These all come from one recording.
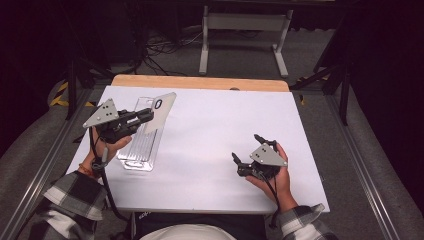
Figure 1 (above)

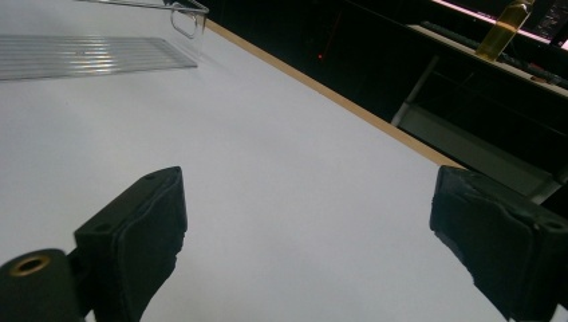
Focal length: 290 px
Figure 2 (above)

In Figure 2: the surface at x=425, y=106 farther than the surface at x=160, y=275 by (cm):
152
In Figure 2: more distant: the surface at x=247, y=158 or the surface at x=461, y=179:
surface at x=247, y=158
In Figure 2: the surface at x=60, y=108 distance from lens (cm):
24
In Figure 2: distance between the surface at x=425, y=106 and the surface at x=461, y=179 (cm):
171
